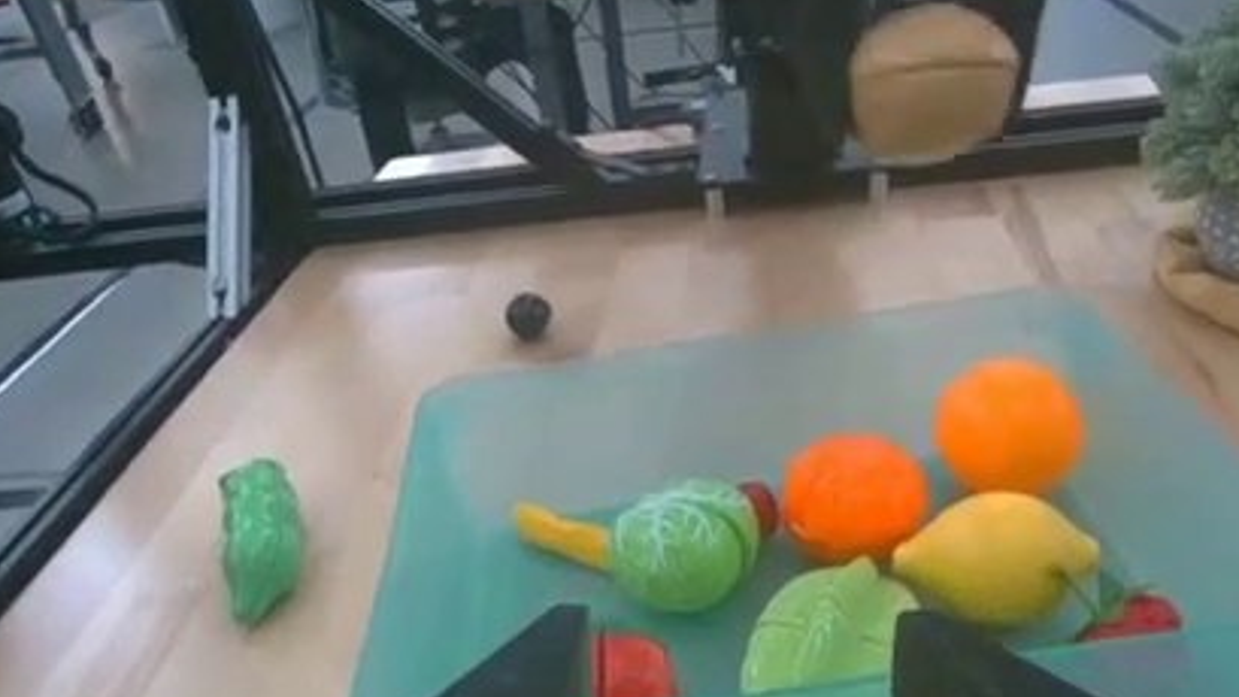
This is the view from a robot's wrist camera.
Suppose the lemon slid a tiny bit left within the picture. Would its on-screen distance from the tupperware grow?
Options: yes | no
no
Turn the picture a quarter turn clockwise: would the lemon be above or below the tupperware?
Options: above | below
below
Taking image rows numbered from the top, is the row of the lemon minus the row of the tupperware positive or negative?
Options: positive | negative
positive
